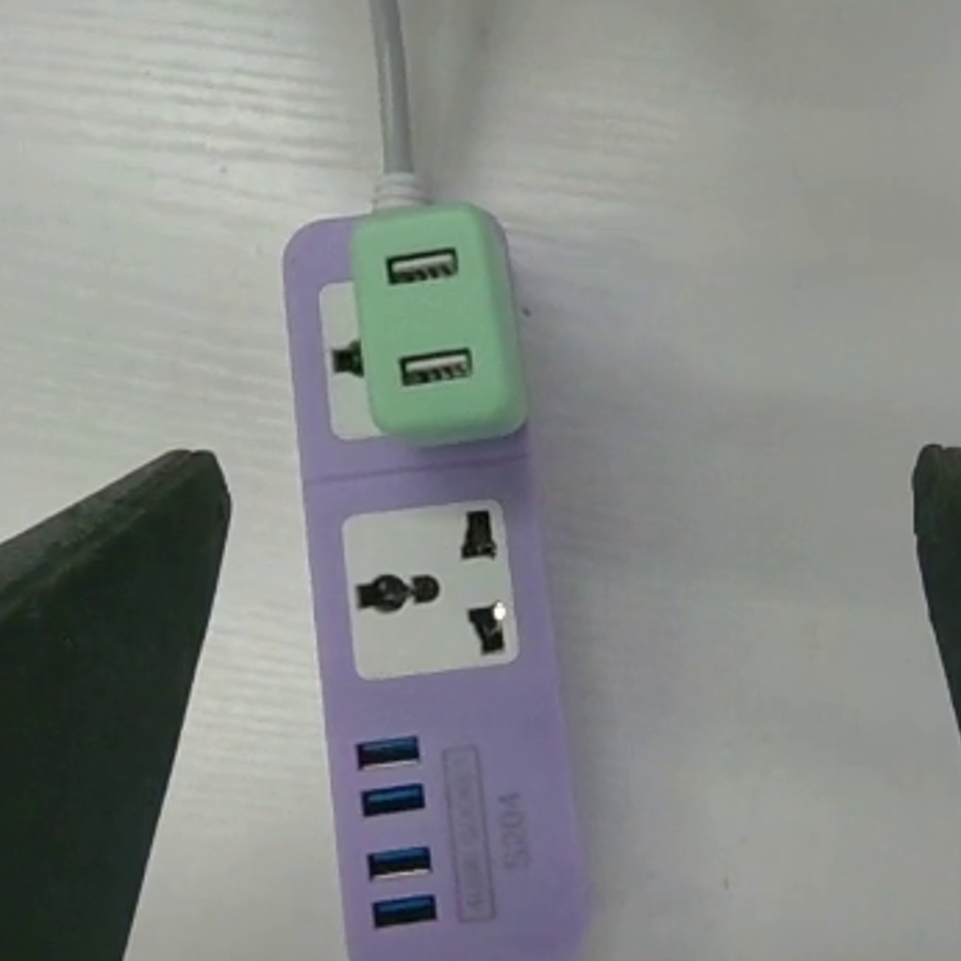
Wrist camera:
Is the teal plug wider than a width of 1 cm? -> yes
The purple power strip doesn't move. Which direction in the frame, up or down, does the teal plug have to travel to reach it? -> down
